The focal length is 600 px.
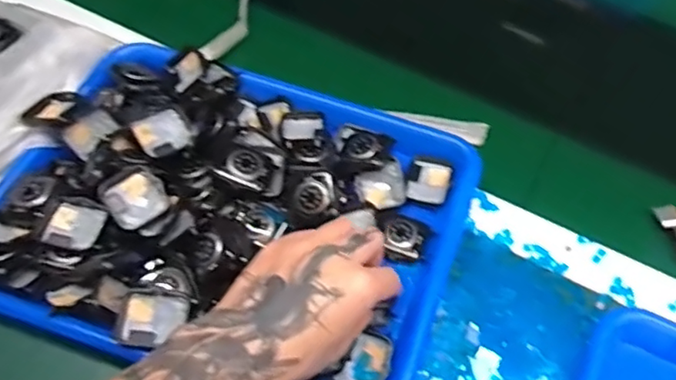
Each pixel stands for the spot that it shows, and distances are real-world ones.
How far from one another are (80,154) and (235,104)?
4.81 inches

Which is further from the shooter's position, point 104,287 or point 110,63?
point 110,63

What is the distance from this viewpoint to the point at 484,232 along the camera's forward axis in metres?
0.47

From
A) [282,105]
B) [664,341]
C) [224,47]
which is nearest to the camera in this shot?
[664,341]

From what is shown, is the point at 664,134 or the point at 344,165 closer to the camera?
the point at 344,165

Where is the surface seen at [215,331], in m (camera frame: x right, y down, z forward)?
(-0.067, 0.078, 0.341)

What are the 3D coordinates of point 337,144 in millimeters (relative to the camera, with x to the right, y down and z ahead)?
(1, -38, 501)

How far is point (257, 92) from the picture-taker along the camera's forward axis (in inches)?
20.31

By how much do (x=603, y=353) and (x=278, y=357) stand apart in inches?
8.78

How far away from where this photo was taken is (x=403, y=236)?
0.46m

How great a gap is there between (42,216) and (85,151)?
62 millimetres

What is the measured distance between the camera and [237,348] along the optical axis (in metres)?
0.33

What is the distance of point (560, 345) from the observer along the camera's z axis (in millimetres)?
418

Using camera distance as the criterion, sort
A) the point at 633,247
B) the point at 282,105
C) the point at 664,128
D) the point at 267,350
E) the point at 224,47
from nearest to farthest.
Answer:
the point at 267,350 → the point at 633,247 → the point at 282,105 → the point at 224,47 → the point at 664,128

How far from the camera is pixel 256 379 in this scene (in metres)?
0.33

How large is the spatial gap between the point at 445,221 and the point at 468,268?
41 millimetres

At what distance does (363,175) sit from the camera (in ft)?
1.59

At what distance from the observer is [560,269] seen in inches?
17.70

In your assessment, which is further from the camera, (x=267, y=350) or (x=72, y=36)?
(x=72, y=36)

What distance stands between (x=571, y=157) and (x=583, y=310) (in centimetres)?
15.0

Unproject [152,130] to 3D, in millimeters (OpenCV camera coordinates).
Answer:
(-139, -45, 477)

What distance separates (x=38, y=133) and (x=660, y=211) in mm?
498

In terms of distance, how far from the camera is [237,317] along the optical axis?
1.131ft
